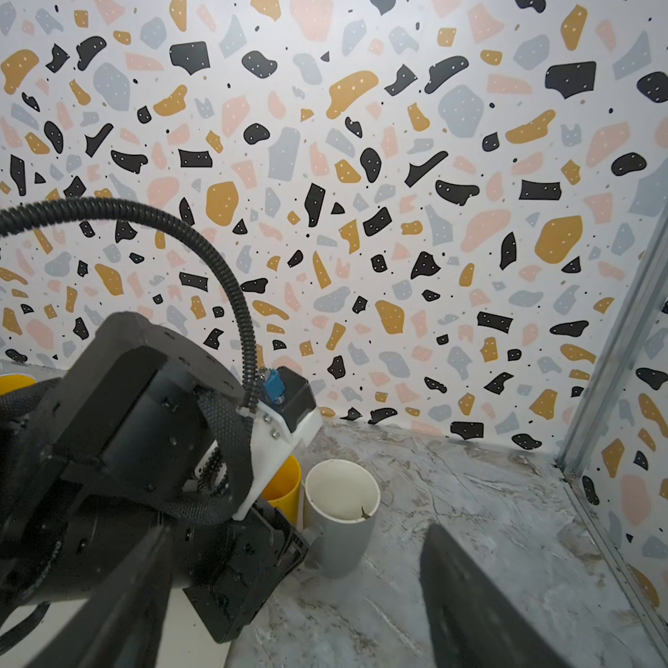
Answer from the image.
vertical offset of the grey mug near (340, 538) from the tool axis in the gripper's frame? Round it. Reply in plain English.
It's 25 cm down.
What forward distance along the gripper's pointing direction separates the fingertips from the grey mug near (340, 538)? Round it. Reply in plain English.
19 cm.
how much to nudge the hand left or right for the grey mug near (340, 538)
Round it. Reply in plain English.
Maybe 5 cm to the right.
